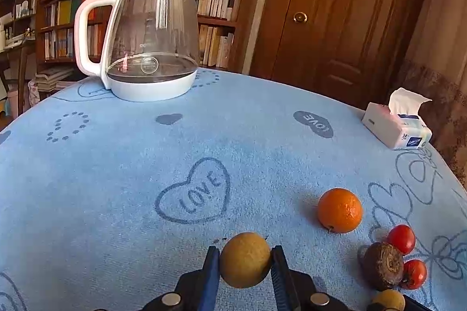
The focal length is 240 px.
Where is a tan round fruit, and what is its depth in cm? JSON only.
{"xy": [244, 262], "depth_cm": 10.8}
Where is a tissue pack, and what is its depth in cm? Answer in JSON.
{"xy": [397, 125], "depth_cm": 33.7}
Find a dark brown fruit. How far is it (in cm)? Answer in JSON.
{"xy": [382, 264], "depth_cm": 15.9}
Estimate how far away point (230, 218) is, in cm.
19.2
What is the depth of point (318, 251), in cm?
18.5
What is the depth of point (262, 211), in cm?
20.4
